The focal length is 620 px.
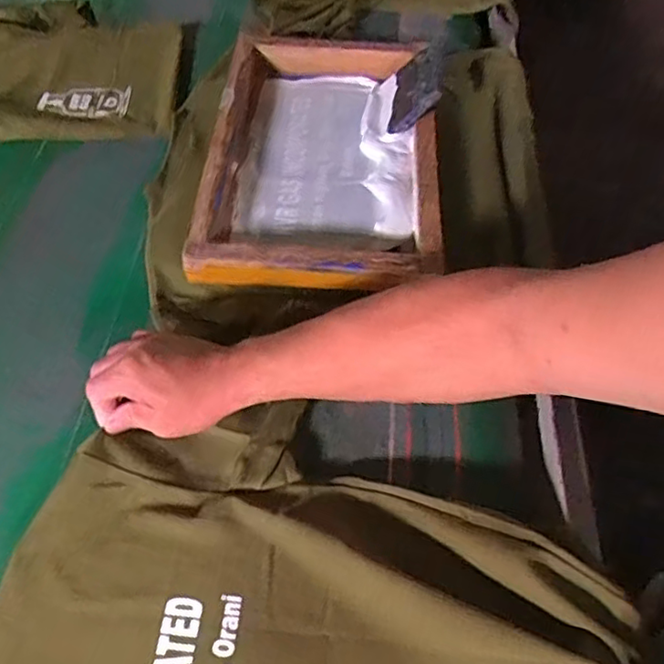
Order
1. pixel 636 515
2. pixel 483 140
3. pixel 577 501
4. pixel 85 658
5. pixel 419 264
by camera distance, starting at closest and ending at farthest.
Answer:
pixel 85 658 < pixel 577 501 < pixel 419 264 < pixel 636 515 < pixel 483 140

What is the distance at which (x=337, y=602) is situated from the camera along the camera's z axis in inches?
19.31

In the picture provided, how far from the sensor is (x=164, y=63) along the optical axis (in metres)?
0.923

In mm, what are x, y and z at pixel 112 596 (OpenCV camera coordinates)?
(-172, 207, 490)

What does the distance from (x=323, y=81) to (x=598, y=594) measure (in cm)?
72.3

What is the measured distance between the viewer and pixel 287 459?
1.855ft

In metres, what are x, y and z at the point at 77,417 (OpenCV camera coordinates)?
(-0.240, 0.081, 0.589)

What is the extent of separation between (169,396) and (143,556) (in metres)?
0.132

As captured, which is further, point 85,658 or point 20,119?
point 20,119

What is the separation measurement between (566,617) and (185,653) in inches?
11.51

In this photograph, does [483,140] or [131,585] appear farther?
[483,140]

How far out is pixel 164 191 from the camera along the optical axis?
0.740 meters

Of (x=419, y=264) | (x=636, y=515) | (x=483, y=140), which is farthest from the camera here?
(x=483, y=140)

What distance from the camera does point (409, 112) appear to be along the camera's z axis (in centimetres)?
77.9

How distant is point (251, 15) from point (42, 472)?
81.0 cm

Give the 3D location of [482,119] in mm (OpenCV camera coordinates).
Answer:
(198, -278, 817)

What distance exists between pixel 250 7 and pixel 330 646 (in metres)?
0.949

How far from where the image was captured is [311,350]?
49.3 cm

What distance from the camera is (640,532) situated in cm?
70.6

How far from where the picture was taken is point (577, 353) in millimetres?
386

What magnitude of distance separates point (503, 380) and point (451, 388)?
4.0cm

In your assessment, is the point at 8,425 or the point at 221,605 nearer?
the point at 221,605

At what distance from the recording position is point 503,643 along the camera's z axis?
46.6 centimetres
